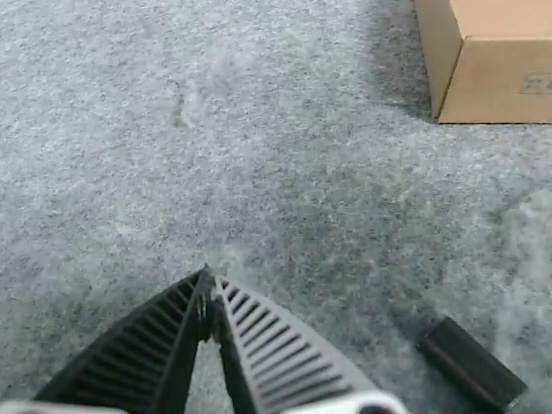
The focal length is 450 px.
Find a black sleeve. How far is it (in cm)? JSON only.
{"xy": [472, 363], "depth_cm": 15.5}
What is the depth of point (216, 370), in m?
0.179
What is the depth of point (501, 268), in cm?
18.7
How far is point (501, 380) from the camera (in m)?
0.151
